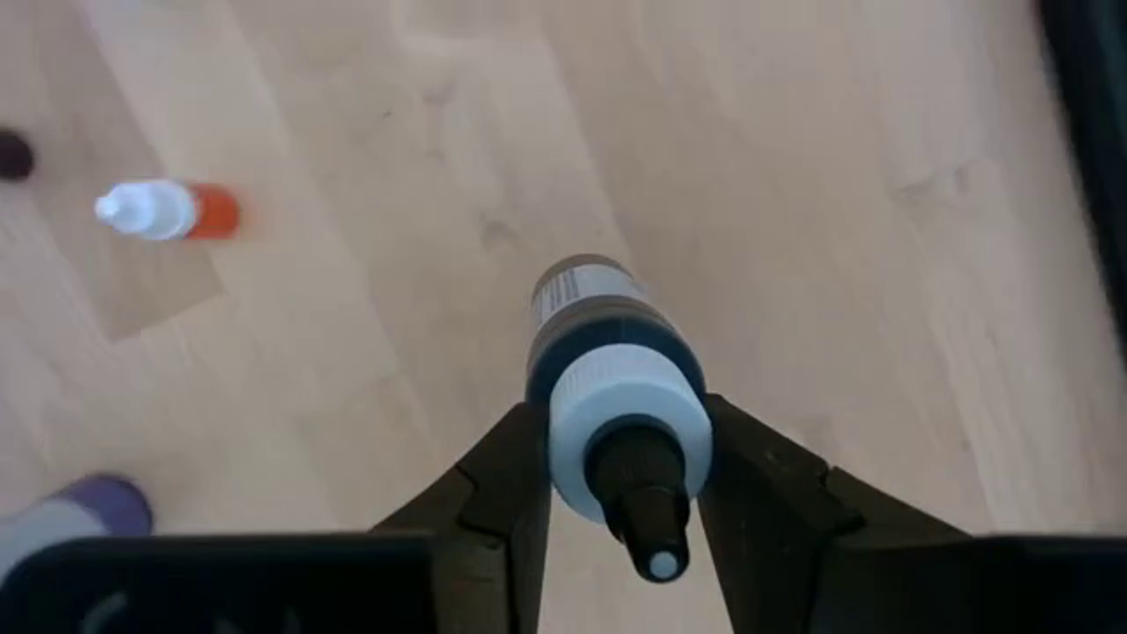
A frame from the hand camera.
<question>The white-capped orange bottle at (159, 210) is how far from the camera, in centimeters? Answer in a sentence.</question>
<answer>The depth of the white-capped orange bottle at (159, 210) is 16.6 cm.</answer>
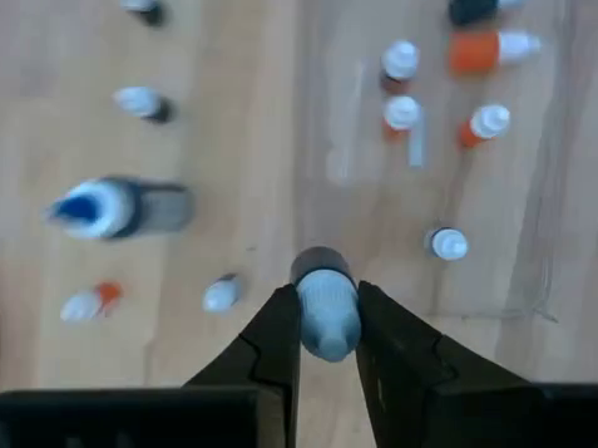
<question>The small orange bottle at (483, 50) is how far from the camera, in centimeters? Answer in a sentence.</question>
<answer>The depth of the small orange bottle at (483, 50) is 23.9 cm.</answer>
